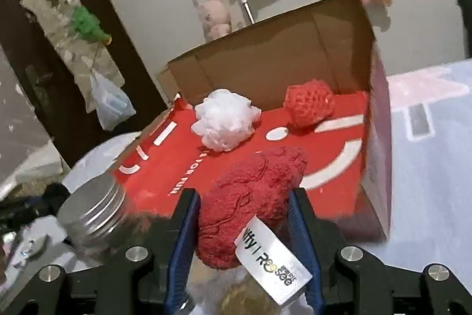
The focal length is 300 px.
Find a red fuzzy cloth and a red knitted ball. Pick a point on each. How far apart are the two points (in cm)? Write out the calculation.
Red fuzzy cloth: pixel (251, 203), depth ≈ 10.7 cm
Red knitted ball: pixel (309, 105), depth ≈ 36.5 cm
Difference in the image plane ≈ 9.5 cm
Depth difference = 36.5 - 10.7 = 25.8 cm
Distance = sqrt(difference in the image plane^2 + depth difference^2) = sqrt(9.5^2 + 25.8^2) = 27.5 cm
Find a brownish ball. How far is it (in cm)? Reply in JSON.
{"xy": [246, 309], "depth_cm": 16.0}
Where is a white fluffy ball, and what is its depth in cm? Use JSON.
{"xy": [224, 119], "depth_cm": 40.2}
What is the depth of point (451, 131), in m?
0.247
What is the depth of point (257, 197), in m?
0.109
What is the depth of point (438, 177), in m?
0.213
